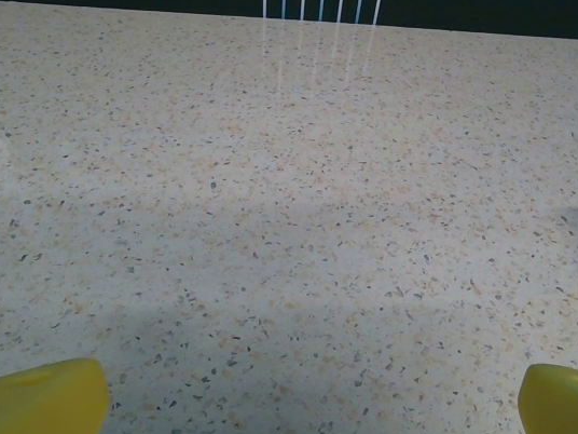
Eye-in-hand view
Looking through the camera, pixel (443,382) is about 17 centimeters away.
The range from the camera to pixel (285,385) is 17 centimeters.
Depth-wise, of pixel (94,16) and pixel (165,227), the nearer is pixel (165,227).
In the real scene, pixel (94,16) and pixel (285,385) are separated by 38 centimeters, point to point.
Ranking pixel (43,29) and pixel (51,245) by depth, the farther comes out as pixel (43,29).
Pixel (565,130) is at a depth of 31 centimeters.
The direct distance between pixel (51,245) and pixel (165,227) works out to 6 centimeters.
